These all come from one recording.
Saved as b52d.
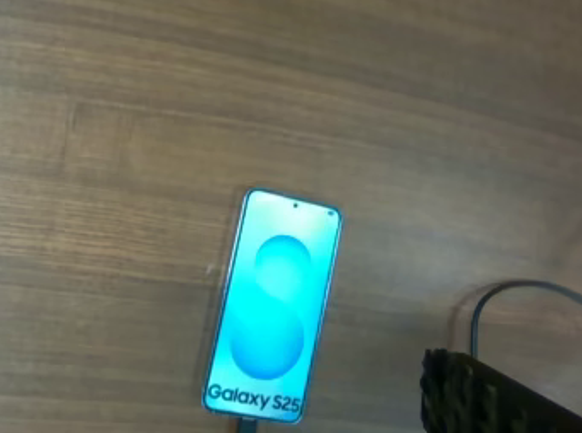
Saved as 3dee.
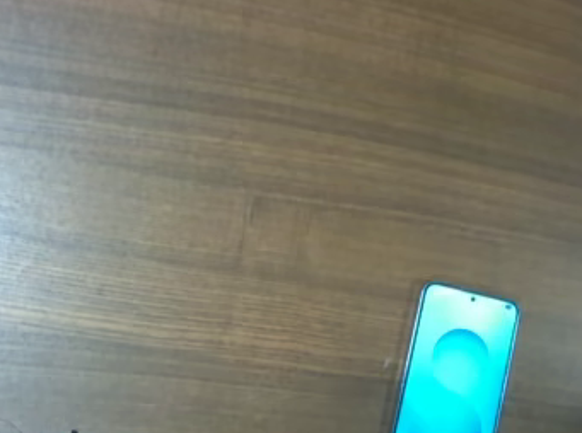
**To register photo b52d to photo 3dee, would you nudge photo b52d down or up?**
Down.

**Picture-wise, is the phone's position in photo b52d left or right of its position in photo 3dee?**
Left.

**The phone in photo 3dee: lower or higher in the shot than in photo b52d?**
Lower.

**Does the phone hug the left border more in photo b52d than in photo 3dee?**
Yes.

